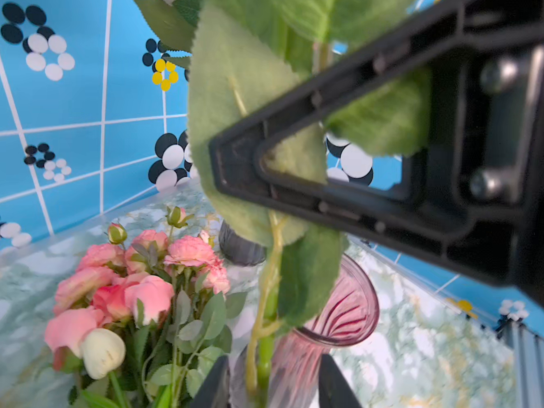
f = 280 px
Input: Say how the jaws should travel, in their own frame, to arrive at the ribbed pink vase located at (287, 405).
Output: 2.0 cm right, then 22.8 cm down, then 12.0 cm forward
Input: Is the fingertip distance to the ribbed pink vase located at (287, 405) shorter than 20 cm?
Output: No
